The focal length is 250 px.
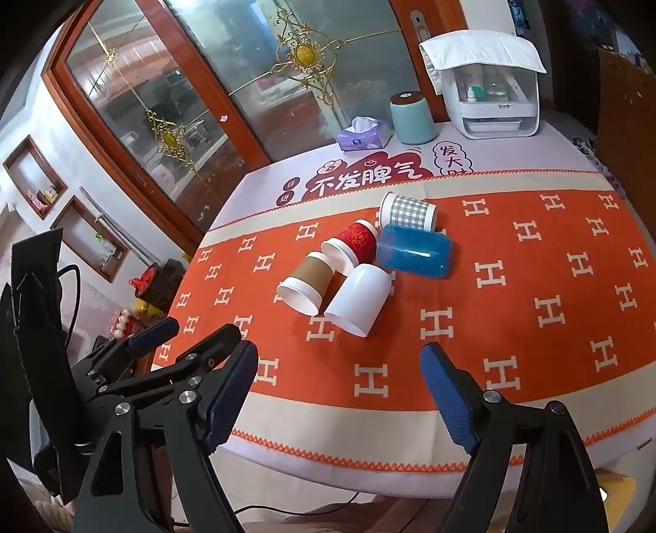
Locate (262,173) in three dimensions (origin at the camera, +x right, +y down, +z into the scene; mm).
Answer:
(-285, -407, 853)

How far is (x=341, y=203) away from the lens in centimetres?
55.8

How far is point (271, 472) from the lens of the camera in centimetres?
85.8

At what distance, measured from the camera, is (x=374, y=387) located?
12.42 inches

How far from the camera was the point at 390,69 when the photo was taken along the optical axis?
564 millimetres

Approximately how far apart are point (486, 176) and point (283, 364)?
0.55 meters

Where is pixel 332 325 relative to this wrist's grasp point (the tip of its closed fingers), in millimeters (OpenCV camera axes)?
(-10, 32, 264)

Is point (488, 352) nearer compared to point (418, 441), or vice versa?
point (418, 441)

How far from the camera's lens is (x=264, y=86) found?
633mm

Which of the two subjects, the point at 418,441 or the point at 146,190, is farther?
the point at 146,190

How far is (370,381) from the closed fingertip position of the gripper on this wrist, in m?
0.22

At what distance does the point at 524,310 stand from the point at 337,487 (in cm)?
35.5

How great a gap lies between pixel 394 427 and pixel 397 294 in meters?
0.20

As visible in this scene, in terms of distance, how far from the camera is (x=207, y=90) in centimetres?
60.2

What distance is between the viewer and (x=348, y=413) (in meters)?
0.31

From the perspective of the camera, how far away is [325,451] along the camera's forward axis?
0.936 feet

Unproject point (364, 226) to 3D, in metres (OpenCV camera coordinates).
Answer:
(0.043, -0.093, 0.413)

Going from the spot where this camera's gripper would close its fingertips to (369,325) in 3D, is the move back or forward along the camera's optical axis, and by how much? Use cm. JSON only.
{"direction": "forward", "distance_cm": 20.5}

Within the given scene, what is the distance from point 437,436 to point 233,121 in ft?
3.41

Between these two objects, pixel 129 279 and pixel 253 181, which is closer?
pixel 253 181

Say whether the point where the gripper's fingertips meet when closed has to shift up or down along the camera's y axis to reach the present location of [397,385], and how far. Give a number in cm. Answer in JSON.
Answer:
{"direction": "down", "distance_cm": 9.9}

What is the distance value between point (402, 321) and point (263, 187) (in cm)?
66.5

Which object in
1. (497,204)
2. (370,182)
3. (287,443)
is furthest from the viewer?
(370,182)

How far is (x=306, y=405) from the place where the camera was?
1.093 feet

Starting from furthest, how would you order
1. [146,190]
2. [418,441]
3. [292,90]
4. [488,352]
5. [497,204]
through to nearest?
[146,190]
[292,90]
[497,204]
[488,352]
[418,441]

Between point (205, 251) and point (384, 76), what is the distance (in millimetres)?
793

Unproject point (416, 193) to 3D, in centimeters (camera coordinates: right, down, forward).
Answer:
(16.3, -18.4, 48.6)
